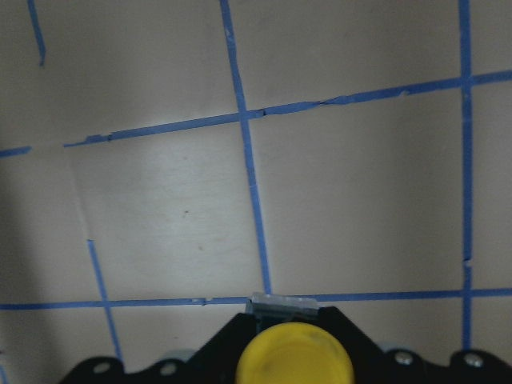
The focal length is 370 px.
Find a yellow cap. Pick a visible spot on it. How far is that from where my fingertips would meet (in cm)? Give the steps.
Where the fingertips would meet: at (284, 326), depth: about 16.0 cm
Yellow cap: at (292, 352), depth: about 12.5 cm
Forward = object depth - fingertip depth = 12.5 - 16.0 = -3.5 cm
Right of the fingertips: about 0.0 cm
Down from the fingertips: about -0.4 cm
Total distance = sqrt(forward^2 + right^2 + down^2) = sqrt((-3.5)^2 + 0.0^2 + (-0.4)^2) = 3.5 cm
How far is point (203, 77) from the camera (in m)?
0.435
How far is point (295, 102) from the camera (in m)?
0.422
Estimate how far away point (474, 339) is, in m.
0.453
